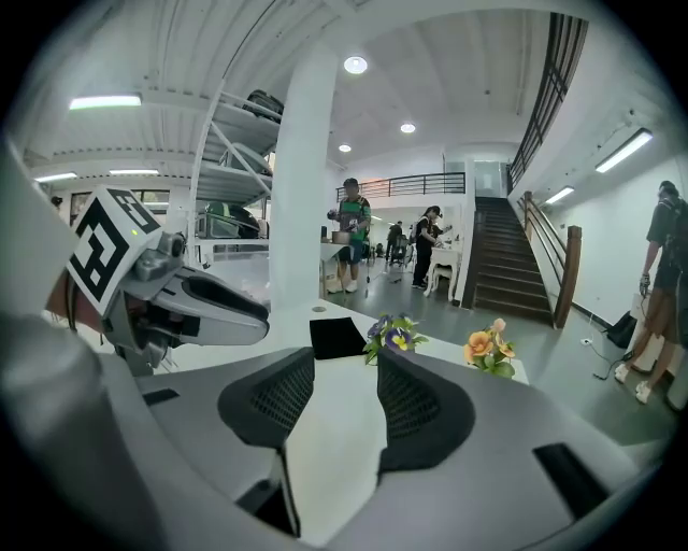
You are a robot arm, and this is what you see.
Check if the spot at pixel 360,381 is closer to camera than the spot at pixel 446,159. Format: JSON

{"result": true}

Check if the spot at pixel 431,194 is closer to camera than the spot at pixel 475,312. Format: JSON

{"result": false}

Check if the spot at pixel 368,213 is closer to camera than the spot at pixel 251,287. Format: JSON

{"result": false}

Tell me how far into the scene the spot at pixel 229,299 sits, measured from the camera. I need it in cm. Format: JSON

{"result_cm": 16}

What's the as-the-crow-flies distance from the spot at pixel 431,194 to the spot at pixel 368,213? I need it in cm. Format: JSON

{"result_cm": 412}

